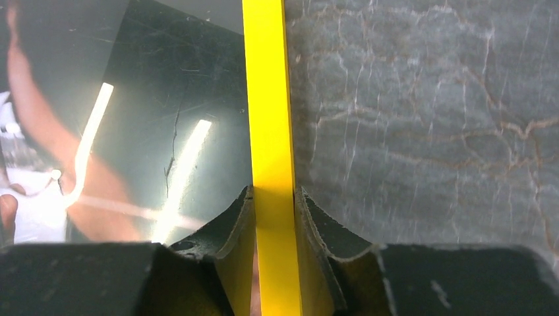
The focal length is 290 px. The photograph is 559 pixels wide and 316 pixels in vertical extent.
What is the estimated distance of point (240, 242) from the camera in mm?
84

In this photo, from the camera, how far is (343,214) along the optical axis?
6.23 inches

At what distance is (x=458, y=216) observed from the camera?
0.492ft

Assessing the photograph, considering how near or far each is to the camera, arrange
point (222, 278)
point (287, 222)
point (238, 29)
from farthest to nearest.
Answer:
1. point (238, 29)
2. point (287, 222)
3. point (222, 278)

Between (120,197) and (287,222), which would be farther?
(120,197)

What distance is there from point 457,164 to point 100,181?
0.671ft

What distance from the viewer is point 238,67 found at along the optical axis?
6.46 inches

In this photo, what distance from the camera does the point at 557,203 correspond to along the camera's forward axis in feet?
0.47

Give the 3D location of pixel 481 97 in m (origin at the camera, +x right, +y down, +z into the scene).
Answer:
(0.107, -0.033, 0.148)

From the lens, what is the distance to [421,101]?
5.99 inches

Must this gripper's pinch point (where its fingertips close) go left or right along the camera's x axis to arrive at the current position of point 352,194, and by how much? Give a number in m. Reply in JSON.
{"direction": "right", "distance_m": 0.042}

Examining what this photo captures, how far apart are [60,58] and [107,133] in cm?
5.4

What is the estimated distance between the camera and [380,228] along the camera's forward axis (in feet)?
0.51

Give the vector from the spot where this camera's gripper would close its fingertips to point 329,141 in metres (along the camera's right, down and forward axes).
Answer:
(0.030, -0.027, 0.009)

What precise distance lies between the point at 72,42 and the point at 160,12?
58mm

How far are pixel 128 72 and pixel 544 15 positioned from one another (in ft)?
0.75

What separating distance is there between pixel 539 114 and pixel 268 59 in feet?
0.46

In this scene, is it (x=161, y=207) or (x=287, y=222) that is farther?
(x=161, y=207)

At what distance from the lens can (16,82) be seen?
175 mm

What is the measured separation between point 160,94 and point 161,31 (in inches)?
1.47

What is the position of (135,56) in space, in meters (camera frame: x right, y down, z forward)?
(-0.087, -0.063, 0.173)

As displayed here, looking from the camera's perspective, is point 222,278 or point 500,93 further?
point 500,93

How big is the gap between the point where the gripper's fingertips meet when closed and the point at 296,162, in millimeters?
22

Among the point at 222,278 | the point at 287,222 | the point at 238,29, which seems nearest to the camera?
the point at 222,278

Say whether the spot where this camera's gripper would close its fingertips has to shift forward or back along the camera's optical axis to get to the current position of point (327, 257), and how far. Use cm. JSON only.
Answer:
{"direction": "back", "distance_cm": 9.2}

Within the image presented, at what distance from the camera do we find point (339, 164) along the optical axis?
158 millimetres

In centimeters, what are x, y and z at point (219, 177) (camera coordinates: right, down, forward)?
(-3.4, 1.1, 16.7)
